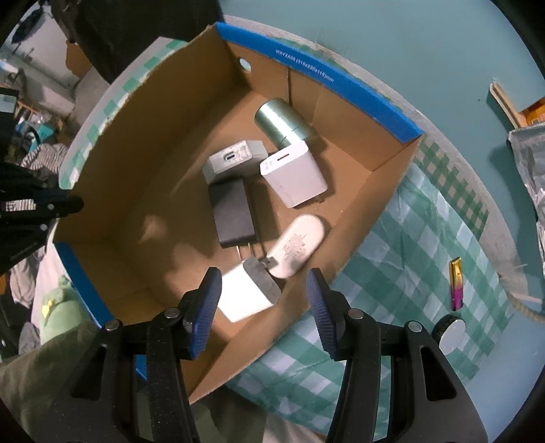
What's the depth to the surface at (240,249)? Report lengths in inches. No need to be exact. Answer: 9
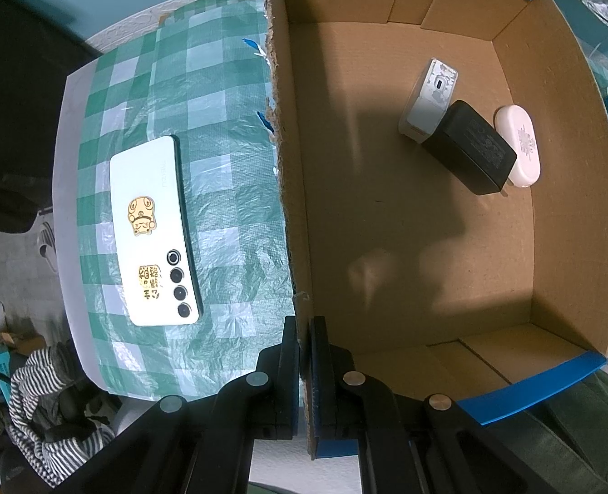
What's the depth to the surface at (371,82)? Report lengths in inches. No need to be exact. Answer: 8
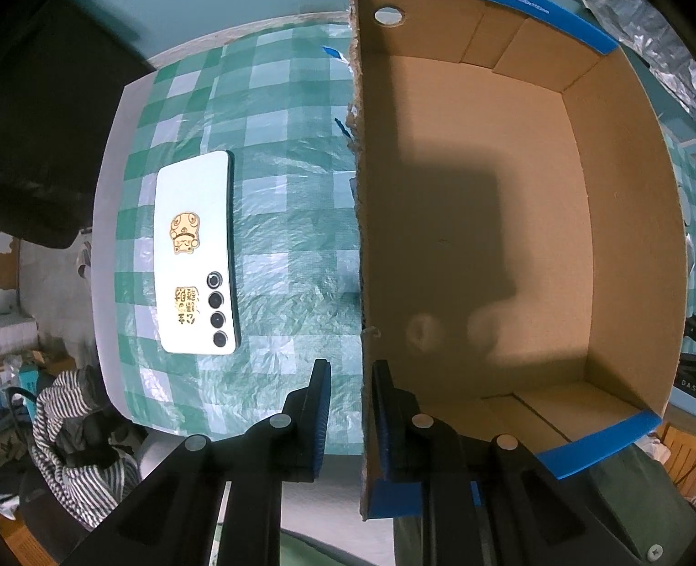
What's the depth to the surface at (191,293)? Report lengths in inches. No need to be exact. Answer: 8
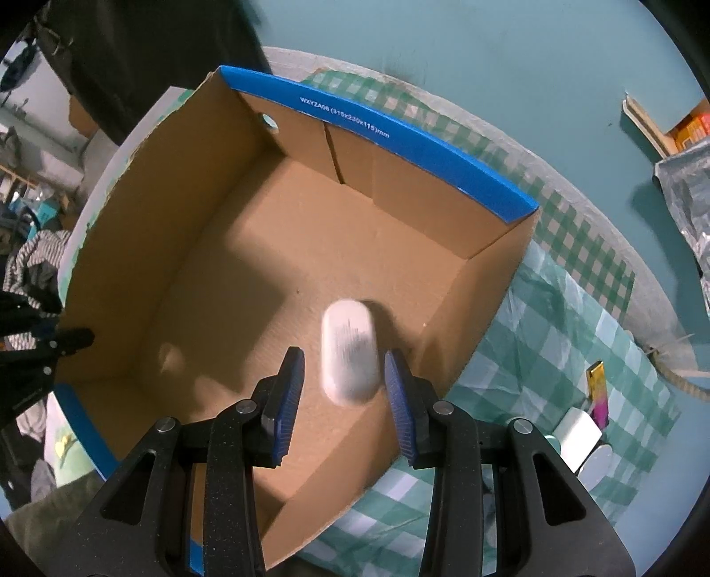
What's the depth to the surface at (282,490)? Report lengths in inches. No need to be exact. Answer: 8
